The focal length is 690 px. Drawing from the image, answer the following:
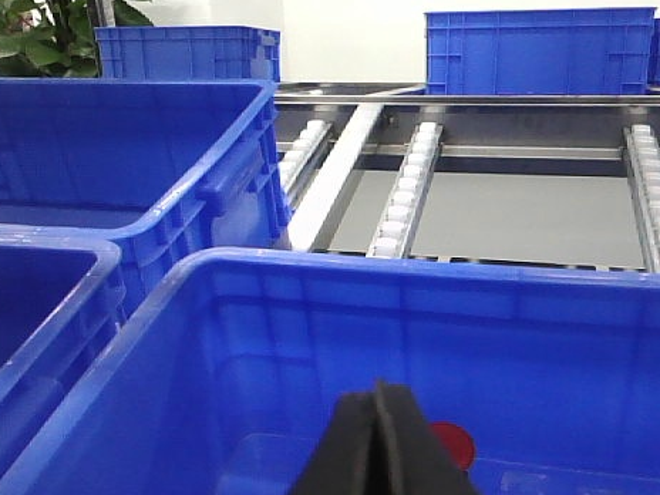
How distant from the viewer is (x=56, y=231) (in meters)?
0.490

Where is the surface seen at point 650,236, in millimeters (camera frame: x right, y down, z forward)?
(321, -11, 684)

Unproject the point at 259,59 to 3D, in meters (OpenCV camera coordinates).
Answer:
(-0.177, -0.476, 1.782)

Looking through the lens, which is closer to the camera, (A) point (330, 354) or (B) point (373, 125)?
(A) point (330, 354)

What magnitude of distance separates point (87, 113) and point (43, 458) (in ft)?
1.765

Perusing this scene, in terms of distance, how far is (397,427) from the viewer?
0.319ft

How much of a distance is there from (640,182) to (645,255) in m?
0.152

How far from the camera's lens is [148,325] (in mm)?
394

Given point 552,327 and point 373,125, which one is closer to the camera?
point 552,327

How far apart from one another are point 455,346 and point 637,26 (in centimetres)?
94.3

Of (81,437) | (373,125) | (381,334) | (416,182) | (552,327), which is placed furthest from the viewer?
(373,125)

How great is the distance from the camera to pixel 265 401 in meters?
0.495

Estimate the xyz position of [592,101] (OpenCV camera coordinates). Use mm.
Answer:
(357, -198, 934)

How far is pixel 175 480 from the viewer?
42.8 cm

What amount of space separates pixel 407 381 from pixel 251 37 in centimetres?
145.6

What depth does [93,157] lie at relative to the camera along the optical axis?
81.0 cm

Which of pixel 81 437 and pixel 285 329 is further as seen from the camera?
pixel 285 329

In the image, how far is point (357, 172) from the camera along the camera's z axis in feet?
2.936

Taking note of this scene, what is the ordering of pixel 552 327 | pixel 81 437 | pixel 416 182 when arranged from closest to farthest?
1. pixel 81 437
2. pixel 552 327
3. pixel 416 182

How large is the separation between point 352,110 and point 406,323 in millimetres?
636

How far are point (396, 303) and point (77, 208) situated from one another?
55.0 cm

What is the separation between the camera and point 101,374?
36.2 cm

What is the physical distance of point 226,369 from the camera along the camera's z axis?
478 millimetres
